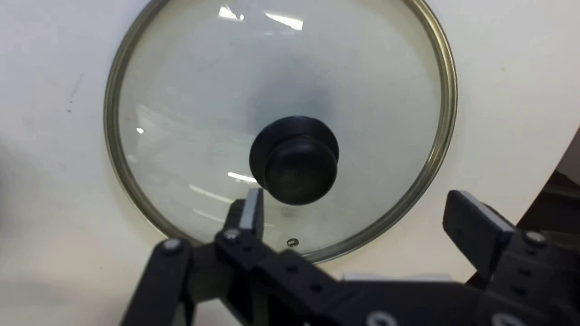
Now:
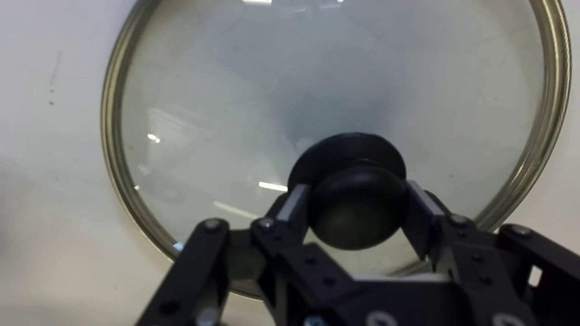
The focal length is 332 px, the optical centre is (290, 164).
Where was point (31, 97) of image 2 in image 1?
[54, 106]
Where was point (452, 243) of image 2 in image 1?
on the gripper
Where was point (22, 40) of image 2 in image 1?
[54, 64]
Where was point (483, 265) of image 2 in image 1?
on the gripper
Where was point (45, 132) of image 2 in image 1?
[61, 134]
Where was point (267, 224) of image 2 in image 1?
on the gripper
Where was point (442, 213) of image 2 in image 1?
on the gripper
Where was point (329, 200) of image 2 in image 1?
moved
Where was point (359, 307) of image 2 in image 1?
on the gripper
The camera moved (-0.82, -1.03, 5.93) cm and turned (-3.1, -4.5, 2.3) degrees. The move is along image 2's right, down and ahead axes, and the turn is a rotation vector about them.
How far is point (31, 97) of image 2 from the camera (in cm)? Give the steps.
In image 1: (54, 106)
Lens distortion: small
With the camera's turn undone = (54, 106) rotated by (3.1, 4.5, -2.3) degrees = (87, 99)
Disparity in x = 87 − 31 = 56 px
Pixels from centre = 87 − 290 = -203 px
Depth = (focal length × move right − pixels from centre × move ahead) ÷ disparity = (332 × (-0.82) − (-203) × 5.93) ÷ 56 = (-272.24 − (-1203.79)) ÷ 56 = 931.55 ÷ 56 = 16.6 cm
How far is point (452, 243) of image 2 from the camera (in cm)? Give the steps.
In image 1: it moves with the camera, so can't triangulate
Depth by eye ≈ 10.4 cm
